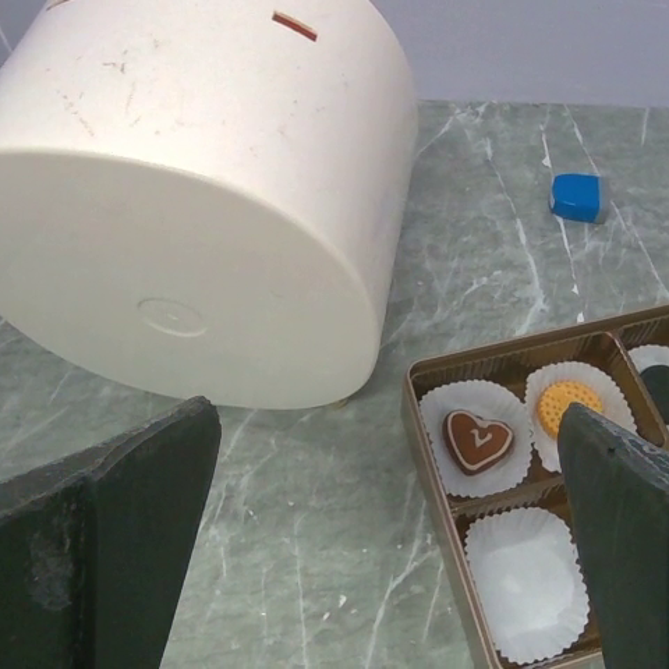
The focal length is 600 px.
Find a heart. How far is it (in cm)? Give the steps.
Position in the image: (477, 439)
Opposite edges: (446, 443), (512, 443)
Size in the image = 512 - 446 = 66 px
True size: about 4.6 cm
Distance from the camera = focal length * true size / size in the image = 600 * 4.6 / 66 = 41.8 cm
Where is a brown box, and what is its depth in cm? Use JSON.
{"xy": [423, 432], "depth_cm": 39.2}
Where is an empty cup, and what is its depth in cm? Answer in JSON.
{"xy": [524, 580], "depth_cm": 38.3}
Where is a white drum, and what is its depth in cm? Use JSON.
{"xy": [172, 209], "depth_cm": 25.2}
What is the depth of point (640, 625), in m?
0.10
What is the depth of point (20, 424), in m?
0.43
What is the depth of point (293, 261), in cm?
27.2
